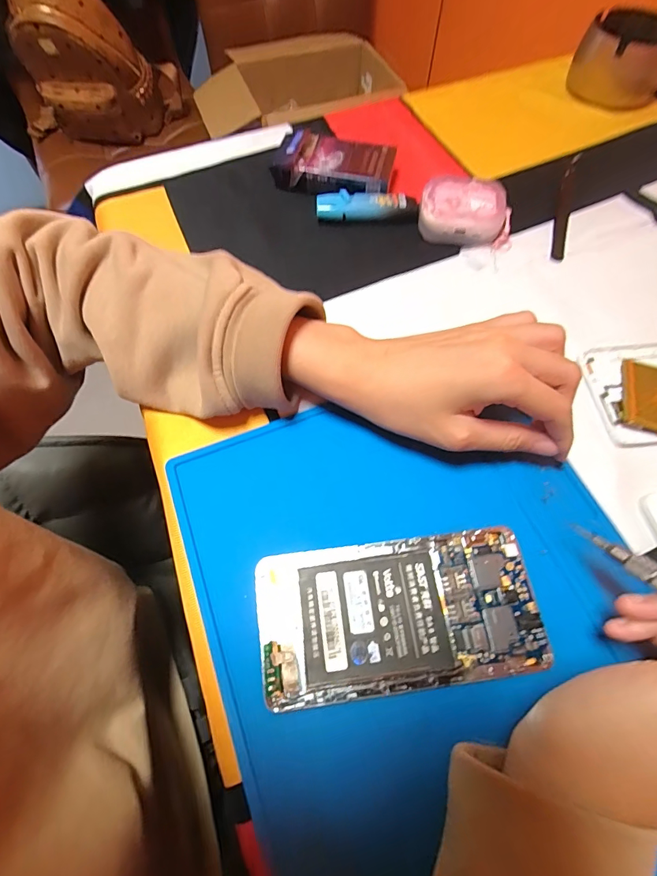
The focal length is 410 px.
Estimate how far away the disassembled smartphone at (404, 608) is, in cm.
21.0
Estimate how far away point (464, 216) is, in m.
0.312
